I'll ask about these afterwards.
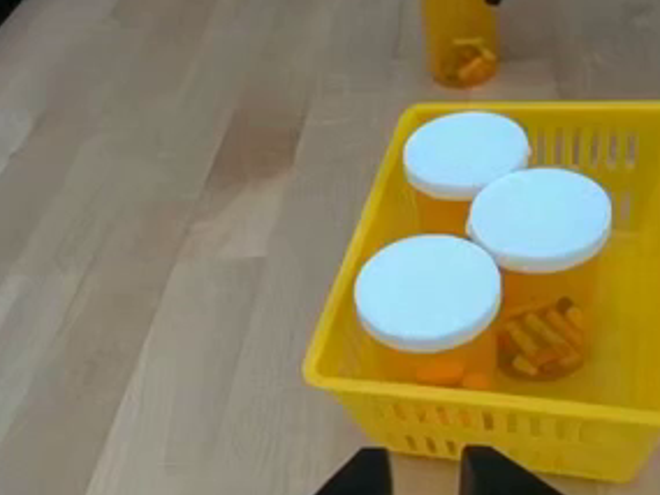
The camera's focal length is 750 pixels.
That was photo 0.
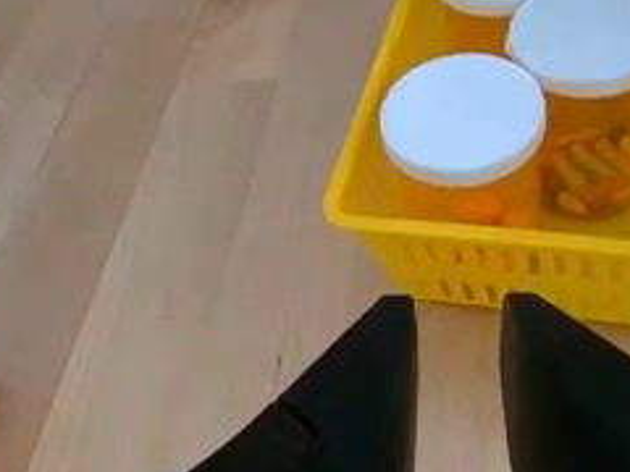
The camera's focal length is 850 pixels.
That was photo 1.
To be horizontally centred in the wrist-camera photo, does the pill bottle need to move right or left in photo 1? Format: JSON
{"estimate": "left"}
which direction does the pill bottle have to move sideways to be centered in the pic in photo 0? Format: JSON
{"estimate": "left"}
